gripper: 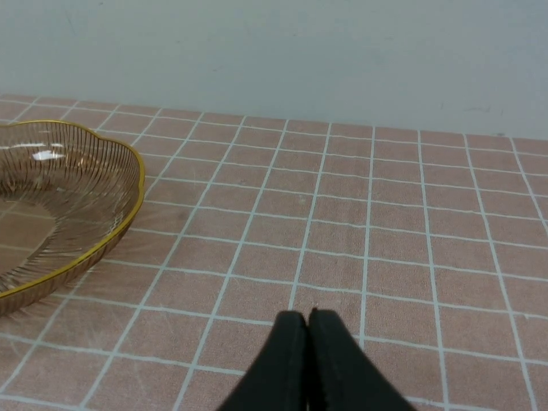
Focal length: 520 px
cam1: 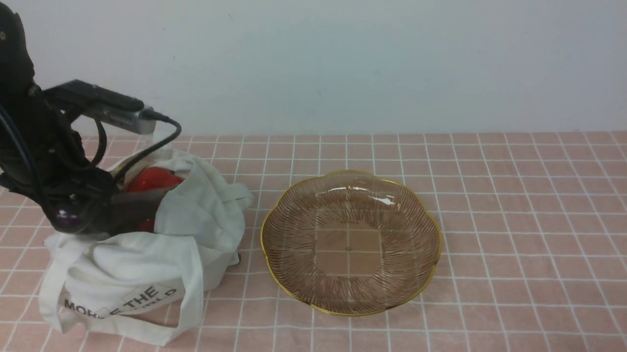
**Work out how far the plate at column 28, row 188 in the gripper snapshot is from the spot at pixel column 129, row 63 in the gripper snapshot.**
My estimate is 18.5 centimeters.

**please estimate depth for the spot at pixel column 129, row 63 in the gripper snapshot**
About 53.8 centimeters.

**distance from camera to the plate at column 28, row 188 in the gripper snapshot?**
About 41.6 centimeters from the camera.

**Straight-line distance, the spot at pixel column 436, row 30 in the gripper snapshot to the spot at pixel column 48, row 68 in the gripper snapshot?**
Looks like 39.4 centimeters.

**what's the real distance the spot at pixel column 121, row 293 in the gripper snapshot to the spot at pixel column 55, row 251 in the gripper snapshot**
About 6.1 centimeters, straight-line.

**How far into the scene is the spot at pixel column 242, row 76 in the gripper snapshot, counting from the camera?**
Estimated at 52.6 centimeters.

